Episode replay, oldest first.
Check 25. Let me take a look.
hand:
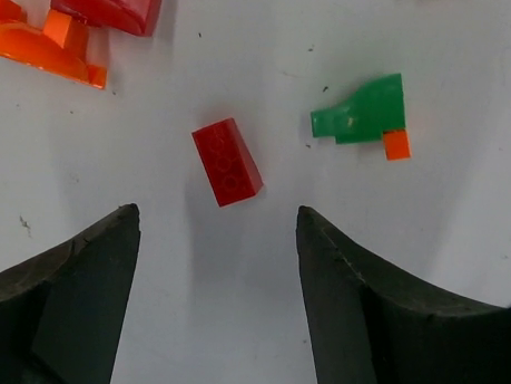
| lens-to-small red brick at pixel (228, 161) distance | 0.171 m |
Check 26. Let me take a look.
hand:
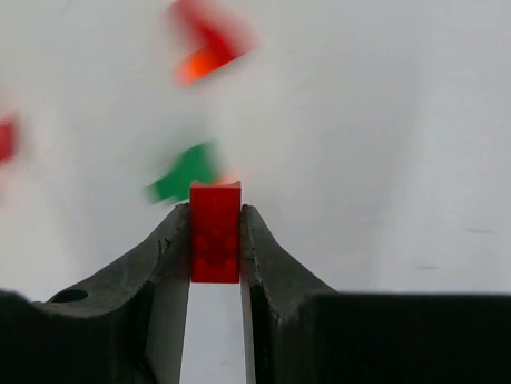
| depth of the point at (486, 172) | 0.281 m |
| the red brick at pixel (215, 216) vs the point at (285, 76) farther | The point at (285, 76) |
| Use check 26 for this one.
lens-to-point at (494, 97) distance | 0.258 m |
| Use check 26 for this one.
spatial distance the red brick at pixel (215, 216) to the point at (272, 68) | 0.120 m |
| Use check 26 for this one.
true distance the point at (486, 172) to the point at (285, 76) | 0.146 m |
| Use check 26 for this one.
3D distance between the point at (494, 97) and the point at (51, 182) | 0.256 m |
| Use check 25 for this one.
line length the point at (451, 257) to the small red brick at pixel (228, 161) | 0.115 m |
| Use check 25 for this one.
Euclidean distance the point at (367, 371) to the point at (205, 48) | 0.125 m |
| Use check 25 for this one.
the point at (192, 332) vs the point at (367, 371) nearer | The point at (367, 371) |
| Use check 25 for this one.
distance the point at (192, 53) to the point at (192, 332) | 0.156 m |
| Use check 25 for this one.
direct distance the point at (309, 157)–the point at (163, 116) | 0.062 m |
